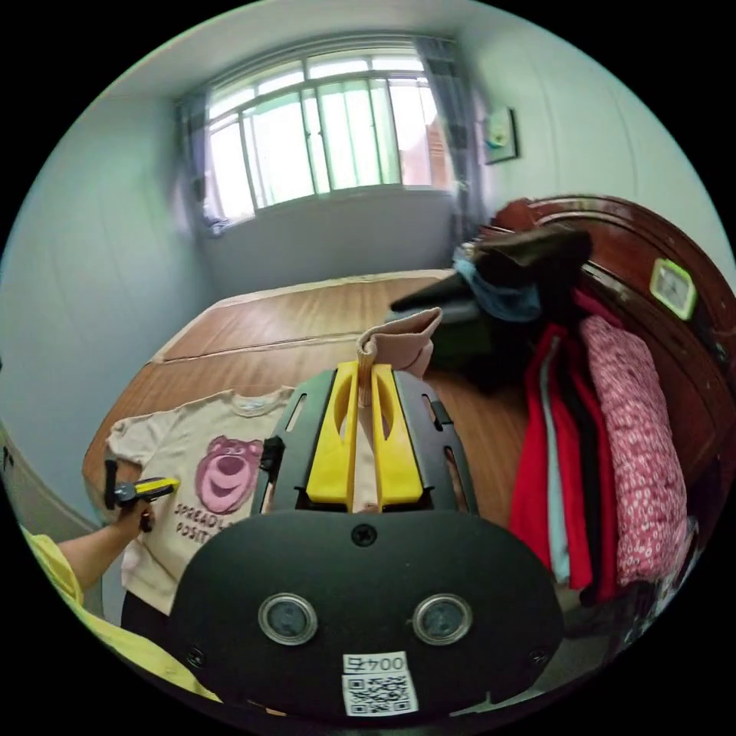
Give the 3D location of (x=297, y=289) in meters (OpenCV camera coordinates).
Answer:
(-0.428, -0.505, 1.188)

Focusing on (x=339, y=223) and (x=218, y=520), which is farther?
(x=339, y=223)

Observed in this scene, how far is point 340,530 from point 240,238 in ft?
7.312

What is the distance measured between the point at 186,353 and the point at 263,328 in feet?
1.364

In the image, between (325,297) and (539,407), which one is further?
(325,297)

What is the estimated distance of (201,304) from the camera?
61.67 inches

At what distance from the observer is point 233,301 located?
121.5cm

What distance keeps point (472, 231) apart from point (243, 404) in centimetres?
197.9

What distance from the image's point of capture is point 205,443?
42.9cm

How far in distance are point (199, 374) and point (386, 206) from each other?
1.739m

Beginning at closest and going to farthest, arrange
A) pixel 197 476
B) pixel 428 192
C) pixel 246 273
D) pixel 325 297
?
pixel 197 476 < pixel 325 297 < pixel 428 192 < pixel 246 273

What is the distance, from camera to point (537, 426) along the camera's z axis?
34.8 cm

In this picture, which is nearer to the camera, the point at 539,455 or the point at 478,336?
the point at 539,455

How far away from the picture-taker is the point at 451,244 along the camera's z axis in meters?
1.564

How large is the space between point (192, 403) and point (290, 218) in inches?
65.87

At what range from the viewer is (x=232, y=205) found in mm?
1448

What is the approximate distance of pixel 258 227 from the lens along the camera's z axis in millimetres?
1459

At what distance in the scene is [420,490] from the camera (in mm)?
61

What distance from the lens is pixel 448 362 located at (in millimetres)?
540

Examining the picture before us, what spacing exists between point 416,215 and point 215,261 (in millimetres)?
1875

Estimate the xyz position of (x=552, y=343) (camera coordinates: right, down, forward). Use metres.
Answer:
(0.466, -0.077, 0.420)

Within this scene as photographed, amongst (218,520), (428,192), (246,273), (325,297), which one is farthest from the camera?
(246,273)

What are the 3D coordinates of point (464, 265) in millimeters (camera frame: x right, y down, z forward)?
(242, -271, 467)
